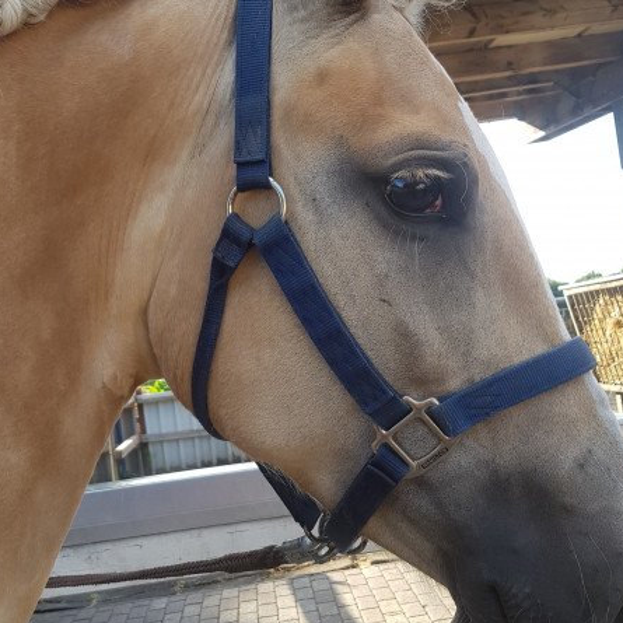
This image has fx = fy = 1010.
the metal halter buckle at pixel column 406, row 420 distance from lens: 70.6 centimeters
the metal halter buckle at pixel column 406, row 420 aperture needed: 5.5 centimeters
